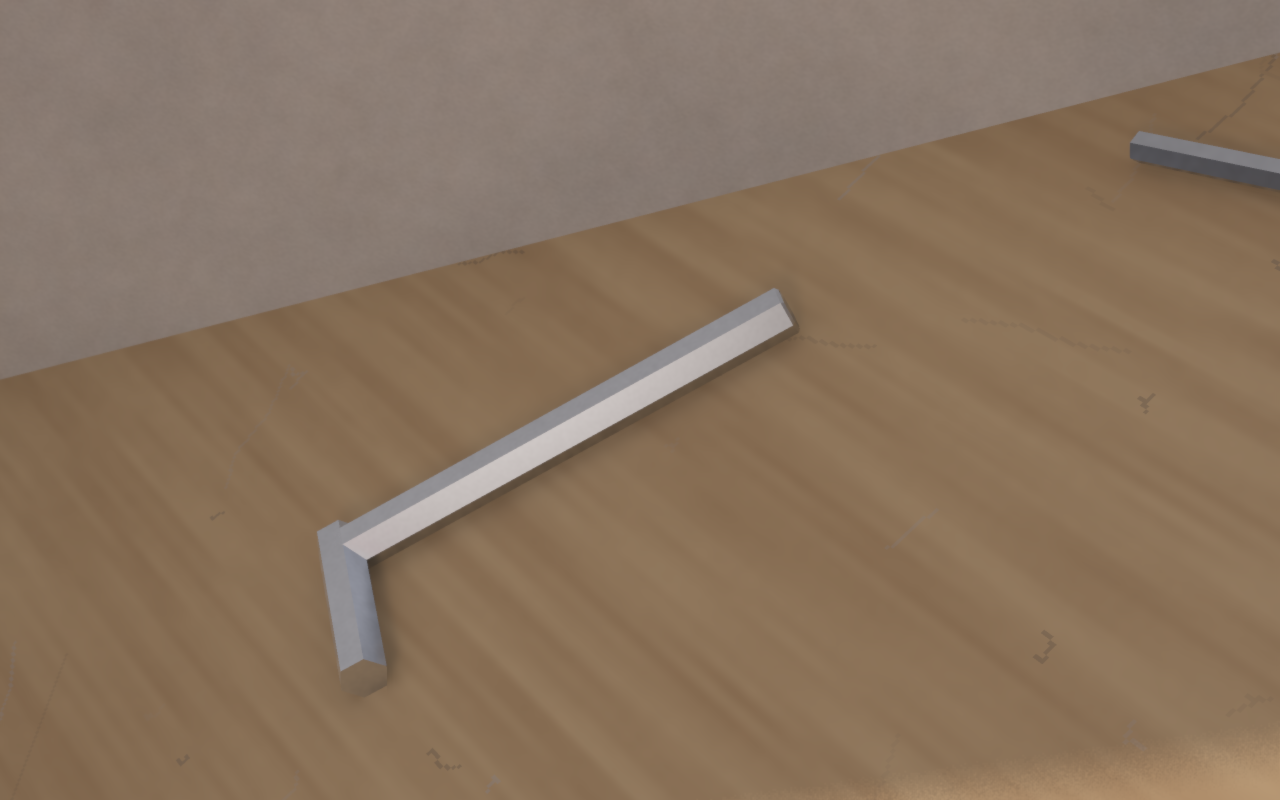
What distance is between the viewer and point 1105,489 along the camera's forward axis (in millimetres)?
319

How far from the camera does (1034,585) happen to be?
1.029 feet

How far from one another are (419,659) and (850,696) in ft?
0.240

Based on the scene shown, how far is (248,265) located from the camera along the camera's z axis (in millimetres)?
430

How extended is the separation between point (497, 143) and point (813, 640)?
113 mm

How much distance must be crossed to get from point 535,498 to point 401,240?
6.9 cm

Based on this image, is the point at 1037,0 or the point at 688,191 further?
the point at 688,191

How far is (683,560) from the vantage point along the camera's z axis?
347 mm

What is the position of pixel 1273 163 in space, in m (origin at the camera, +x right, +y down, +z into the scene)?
(0.087, -0.032, 0.338)

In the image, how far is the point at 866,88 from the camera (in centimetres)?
37.7

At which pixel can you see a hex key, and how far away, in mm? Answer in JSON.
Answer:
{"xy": [520, 466], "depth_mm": 370}

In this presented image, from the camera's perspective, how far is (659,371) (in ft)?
1.201

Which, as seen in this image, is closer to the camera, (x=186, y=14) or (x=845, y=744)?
(x=845, y=744)

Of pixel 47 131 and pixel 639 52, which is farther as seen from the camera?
pixel 47 131

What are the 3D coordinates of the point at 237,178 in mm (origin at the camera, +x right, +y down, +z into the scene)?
(-68, -37, 414)

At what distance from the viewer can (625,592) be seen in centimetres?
34.8

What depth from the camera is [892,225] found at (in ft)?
1.226

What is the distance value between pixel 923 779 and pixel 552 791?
0.054 m
